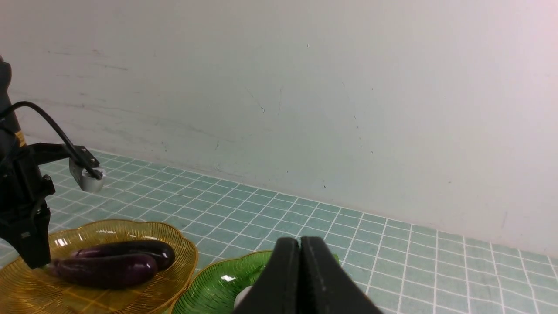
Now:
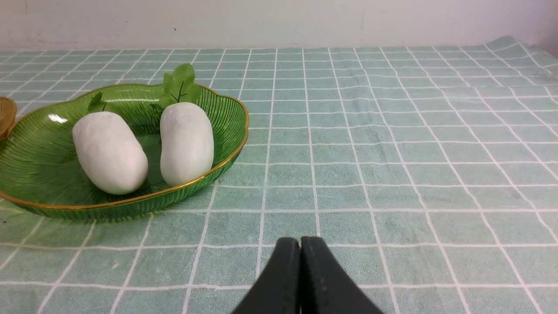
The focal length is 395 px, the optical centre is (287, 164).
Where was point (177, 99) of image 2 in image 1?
hidden
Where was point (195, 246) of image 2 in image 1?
out of view
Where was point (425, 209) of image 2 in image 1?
out of view
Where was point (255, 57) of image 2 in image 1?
[389, 230]
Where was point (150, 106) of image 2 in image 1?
hidden
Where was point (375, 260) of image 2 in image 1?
out of view
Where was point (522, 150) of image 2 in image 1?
out of view
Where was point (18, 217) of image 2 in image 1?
out of view
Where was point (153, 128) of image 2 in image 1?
hidden
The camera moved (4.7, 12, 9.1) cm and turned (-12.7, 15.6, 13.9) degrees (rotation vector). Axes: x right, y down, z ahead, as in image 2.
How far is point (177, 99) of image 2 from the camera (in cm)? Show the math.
Same point in image 1: hidden, so can't triangulate
Depth by eye ≈ 46.5 cm
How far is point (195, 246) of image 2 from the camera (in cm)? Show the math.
Same point in image 1: out of view, so can't triangulate
Depth by eye ≈ 31.9 cm
